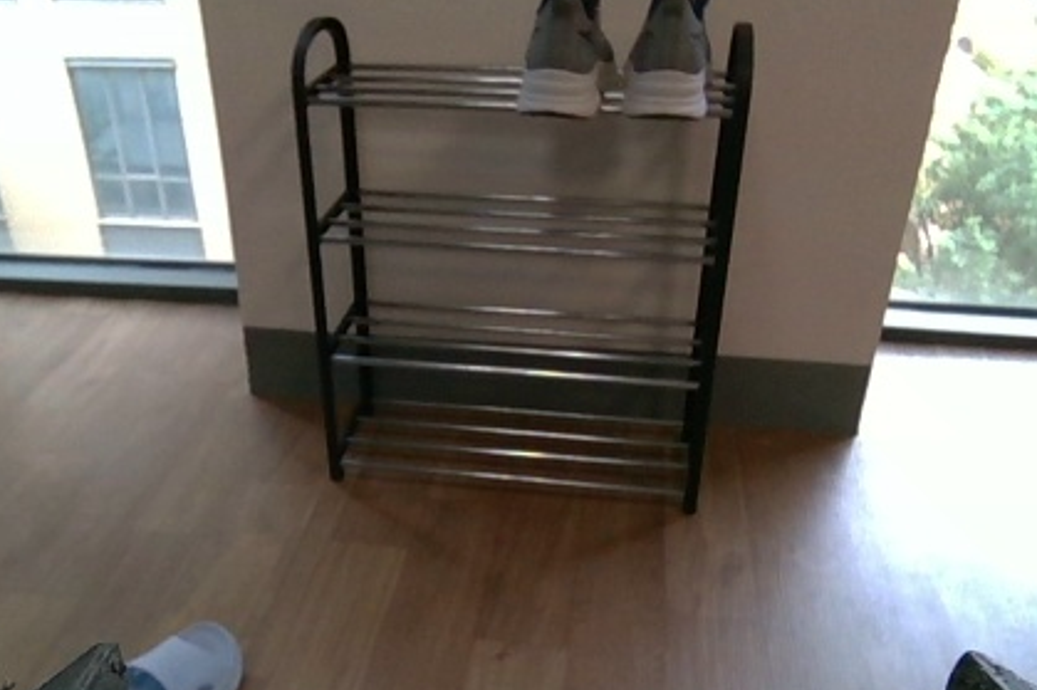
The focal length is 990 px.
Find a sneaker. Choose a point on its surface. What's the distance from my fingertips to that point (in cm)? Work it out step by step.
Where the fingertips would meet: at (532, 677), depth ≈ 10.0 cm
Sneaker: at (567, 72), depth ≈ 98.4 cm
Ahead = object depth − fingertip depth = 98.4 − 10.0 = 88.4 cm
Right of the fingertips ≈ 10.5 cm
Down from the fingertips ≈ -40.6 cm
Total distance = √(ahead² + right² + down²) = √(88.4² + 10.5² + (-40.6)²) = 97.8 cm
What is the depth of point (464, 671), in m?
0.95
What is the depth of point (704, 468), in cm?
124.6
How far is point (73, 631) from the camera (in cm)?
99.6
